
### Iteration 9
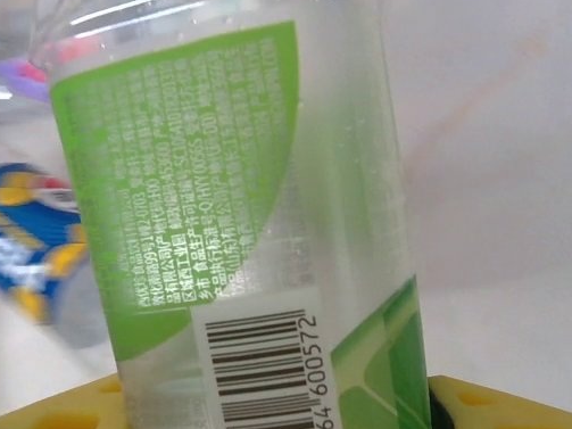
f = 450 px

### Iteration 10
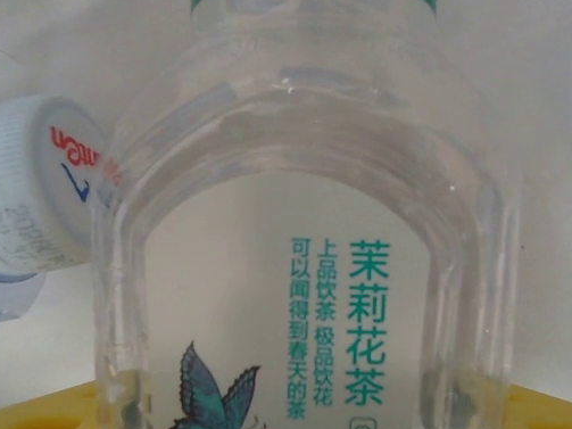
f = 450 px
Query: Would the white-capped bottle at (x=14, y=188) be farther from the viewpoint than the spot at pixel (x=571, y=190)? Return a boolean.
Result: False
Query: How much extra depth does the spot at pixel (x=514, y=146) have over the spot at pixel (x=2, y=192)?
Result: 29 millimetres
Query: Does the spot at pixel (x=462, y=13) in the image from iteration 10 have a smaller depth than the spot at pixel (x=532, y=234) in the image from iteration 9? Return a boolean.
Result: True
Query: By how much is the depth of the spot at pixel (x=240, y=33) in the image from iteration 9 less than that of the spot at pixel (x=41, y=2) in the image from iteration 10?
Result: 58 millimetres
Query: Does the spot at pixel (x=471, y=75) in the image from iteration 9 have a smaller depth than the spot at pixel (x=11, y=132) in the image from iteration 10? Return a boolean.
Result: False
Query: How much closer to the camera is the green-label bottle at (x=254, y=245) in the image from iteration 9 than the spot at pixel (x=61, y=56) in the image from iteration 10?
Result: 57 millimetres
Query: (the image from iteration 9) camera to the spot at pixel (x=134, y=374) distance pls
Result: 61 millimetres
